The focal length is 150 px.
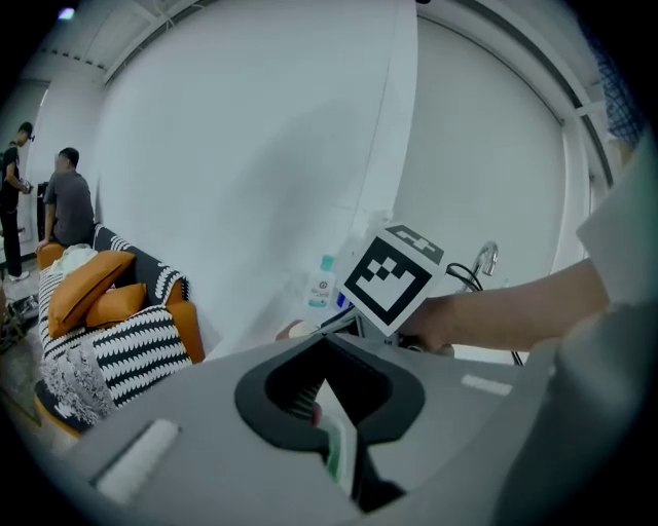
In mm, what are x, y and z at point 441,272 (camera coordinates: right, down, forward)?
(80, 9, 92)

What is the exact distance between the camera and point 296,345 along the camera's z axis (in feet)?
0.277

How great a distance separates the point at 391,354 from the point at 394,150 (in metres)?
0.468

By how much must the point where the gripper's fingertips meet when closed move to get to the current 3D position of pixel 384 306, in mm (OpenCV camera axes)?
(38, -17, 4)

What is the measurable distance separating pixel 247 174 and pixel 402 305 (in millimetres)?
504

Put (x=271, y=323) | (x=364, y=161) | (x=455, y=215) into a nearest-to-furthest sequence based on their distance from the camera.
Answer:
(x=271, y=323)
(x=364, y=161)
(x=455, y=215)

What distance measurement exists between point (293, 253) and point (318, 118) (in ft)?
1.293

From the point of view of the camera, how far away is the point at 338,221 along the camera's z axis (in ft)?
1.337

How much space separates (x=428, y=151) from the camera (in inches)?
18.42

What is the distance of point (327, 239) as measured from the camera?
0.423 metres

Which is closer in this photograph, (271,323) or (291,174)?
(271,323)

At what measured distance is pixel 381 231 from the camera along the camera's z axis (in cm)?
11.8

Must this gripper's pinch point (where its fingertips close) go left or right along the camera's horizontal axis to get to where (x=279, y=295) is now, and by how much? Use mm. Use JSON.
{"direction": "left", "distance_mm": 108}

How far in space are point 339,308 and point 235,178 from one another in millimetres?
481

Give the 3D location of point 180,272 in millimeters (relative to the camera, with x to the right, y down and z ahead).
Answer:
(-597, 55, 505)

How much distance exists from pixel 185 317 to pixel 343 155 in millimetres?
797

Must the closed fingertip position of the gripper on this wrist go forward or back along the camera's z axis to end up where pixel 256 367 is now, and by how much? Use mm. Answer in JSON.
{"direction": "back", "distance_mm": 52}

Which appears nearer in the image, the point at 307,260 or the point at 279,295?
the point at 279,295

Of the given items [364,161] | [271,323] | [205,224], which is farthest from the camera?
[205,224]

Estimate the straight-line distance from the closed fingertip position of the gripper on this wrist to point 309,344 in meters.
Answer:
0.028

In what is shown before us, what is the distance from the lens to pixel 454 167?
468 mm

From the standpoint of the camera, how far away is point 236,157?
0.391 m

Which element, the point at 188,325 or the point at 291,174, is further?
the point at 188,325

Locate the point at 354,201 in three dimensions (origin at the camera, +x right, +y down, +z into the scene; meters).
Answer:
(0.077, -0.153, 0.392)

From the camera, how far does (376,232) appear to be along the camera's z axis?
0.120 meters

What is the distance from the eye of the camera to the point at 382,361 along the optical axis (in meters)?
0.063

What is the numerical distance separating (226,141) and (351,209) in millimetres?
462
